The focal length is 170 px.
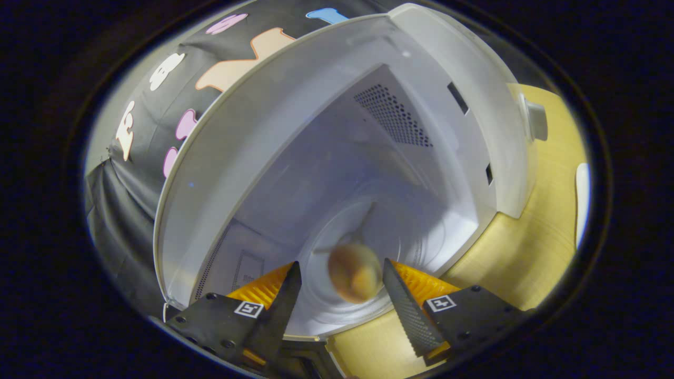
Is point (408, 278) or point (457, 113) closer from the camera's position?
point (457, 113)

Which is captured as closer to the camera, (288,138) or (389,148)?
(288,138)

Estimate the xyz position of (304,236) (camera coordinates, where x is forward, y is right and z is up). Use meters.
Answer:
(0.346, -0.072, -0.106)

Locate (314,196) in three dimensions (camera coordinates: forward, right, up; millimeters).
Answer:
(333, -46, -8)

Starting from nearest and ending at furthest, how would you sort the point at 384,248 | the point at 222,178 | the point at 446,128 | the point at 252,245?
1. the point at 222,178
2. the point at 446,128
3. the point at 384,248
4. the point at 252,245

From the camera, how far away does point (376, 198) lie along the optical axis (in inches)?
10.86

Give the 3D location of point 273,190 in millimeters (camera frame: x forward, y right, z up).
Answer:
(306, -124, 5)

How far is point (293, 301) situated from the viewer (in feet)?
0.320

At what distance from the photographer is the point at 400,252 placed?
182 mm

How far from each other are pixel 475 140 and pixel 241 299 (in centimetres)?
19.0

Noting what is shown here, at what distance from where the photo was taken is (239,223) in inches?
11.44

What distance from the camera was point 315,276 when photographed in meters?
0.241

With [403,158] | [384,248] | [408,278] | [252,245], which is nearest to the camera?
[408,278]

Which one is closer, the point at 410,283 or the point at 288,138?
the point at 288,138

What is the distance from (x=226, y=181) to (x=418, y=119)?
10.0cm

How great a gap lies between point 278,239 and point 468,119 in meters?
0.371

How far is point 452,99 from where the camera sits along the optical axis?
0.211ft

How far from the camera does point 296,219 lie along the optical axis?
33.7 centimetres

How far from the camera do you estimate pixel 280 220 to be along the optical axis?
1.077 ft

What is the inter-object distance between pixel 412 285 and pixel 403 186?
0.184 m

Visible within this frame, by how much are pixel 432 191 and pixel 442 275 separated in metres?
0.124

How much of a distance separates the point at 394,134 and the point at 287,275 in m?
0.152

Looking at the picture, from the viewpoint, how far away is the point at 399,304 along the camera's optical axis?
3.29 inches
